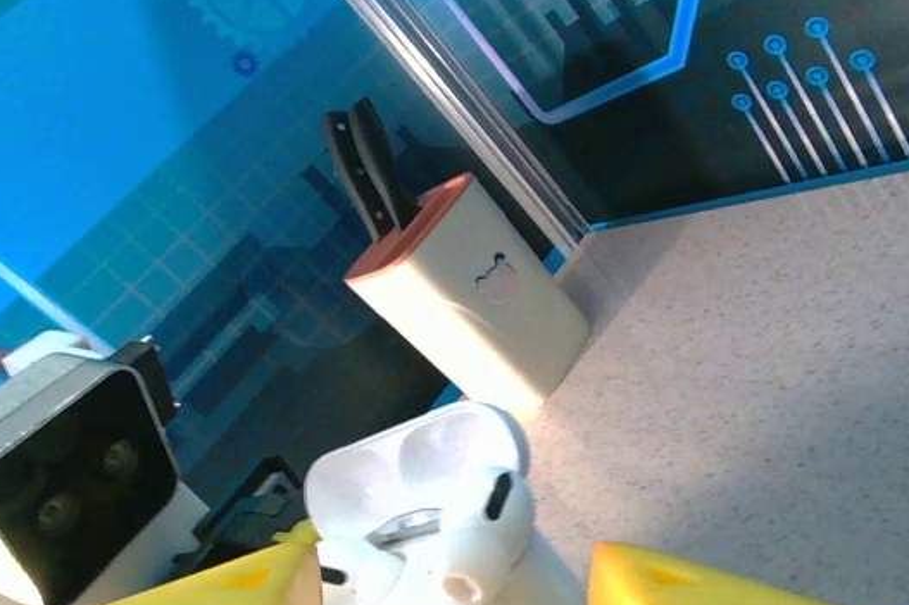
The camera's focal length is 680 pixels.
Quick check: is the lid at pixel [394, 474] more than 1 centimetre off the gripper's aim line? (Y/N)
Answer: Y
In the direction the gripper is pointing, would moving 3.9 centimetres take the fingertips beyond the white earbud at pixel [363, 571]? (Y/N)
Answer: Y
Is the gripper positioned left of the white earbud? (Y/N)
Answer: N
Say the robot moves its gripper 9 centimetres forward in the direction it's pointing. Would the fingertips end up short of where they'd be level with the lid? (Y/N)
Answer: N
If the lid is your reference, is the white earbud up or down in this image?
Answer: down
